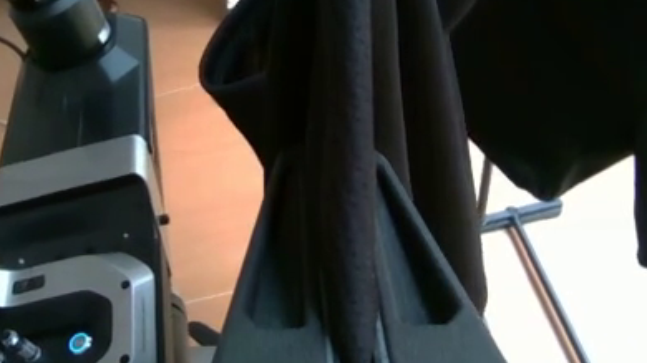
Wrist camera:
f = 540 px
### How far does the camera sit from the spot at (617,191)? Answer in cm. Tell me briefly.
In this image, the depth of the spot at (617,191) is roughly 129.4cm.

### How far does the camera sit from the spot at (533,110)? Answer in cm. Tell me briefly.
In this image, the depth of the spot at (533,110) is roughly 58.9cm.

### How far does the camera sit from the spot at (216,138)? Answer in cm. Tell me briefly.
In this image, the depth of the spot at (216,138) is roughly 155.6cm.

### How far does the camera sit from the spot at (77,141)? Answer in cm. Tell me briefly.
In this image, the depth of the spot at (77,141) is roughly 49.0cm.

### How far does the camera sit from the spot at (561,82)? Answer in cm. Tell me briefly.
In this image, the depth of the spot at (561,82) is roughly 54.2cm.

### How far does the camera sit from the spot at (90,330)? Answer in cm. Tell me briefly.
In this image, the depth of the spot at (90,330) is roughly 39.8cm.

